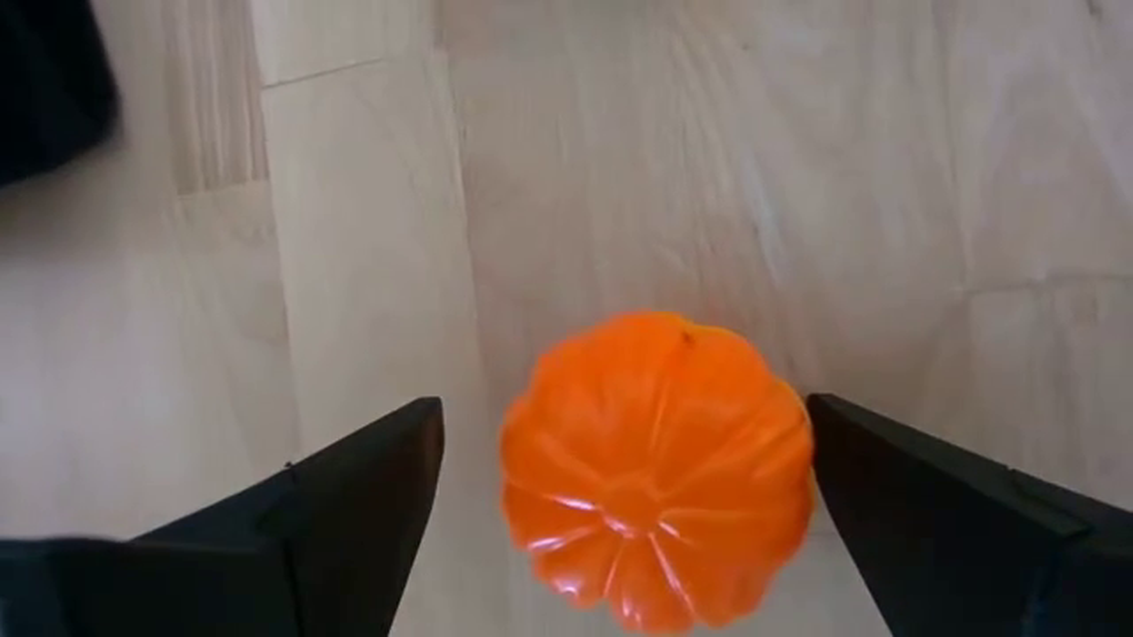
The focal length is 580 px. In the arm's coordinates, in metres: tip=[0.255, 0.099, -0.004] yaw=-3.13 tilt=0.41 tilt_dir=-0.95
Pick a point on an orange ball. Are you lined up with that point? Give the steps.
Orange ball: at (655, 464)
Where the gripper would land: (624, 418)
Error right in the image ≈ 0.008 m
Error up in the image ≈ -0.001 m
Image right, in the arm's axes = (cos(yaw), sin(yaw)) = (cos(-3.13), sin(-3.13)) = (-1.000, -0.012)
Image up, in the arm's axes = (-sin(yaw), cos(yaw)) = (0.012, -1.000)
Move = error right × image right + error up × image up = 0.008 × (-1.000, -0.012) + (-0.001) × (0.012, -1.000) = (-0.008, 0.001) m
New position = tip + move = (0.255, 0.099) + (-0.008, 0.001) = (0.247, 0.100) m
Distance to move = √((-0.008)² + 0.001²) = 0.008 m
Lined up (within 0.02 m)? 0.008 < 0.02, so yes
